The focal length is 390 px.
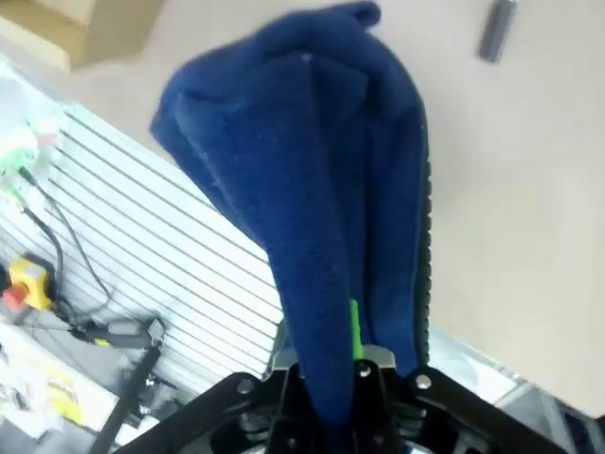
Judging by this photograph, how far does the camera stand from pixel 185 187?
482mm

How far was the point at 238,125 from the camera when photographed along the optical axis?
0.073 meters

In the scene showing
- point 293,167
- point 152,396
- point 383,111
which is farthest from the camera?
point 152,396

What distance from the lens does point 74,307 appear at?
2.062ft

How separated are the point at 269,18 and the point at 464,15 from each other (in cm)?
13.5

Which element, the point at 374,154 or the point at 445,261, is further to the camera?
the point at 445,261

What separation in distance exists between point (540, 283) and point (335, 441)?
0.302 metres

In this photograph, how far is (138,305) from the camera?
0.594 m

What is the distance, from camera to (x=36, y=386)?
586mm

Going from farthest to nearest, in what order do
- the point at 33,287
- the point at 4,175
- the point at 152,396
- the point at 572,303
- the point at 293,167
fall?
1. the point at 152,396
2. the point at 33,287
3. the point at 4,175
4. the point at 572,303
5. the point at 293,167

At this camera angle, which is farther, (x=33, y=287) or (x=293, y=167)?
(x=33, y=287)

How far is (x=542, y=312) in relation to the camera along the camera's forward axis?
1.047ft

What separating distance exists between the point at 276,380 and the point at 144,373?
0.420 meters

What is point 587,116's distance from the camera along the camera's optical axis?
233 mm

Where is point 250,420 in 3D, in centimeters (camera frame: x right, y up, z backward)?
(-1.4, -5.0, -9.2)

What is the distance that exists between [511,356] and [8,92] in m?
0.724

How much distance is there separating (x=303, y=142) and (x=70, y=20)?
30.7 centimetres

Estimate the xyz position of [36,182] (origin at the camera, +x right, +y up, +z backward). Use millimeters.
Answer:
(-411, 69, -498)

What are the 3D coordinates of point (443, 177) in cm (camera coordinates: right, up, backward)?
(10.7, 3.8, -27.9)

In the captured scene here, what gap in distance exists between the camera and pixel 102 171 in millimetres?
488

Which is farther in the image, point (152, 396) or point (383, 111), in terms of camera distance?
point (152, 396)

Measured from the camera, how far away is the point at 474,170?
272 mm

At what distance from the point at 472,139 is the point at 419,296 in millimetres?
184
